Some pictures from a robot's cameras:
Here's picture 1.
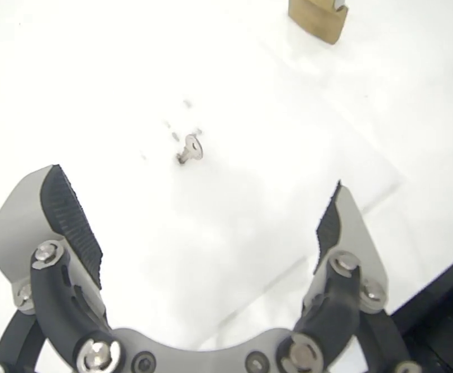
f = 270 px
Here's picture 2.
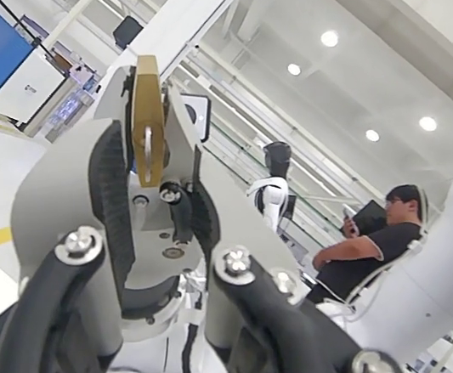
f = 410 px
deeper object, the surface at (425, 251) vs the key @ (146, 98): The surface at (425, 251)
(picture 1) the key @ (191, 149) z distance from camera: 20.5 cm
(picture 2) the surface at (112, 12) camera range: 659.6 cm
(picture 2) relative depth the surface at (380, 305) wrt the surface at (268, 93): -684.5 cm
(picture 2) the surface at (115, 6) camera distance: 659.8 cm
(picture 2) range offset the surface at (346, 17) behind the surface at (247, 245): 615.7 cm
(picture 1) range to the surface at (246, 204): 19.8 cm
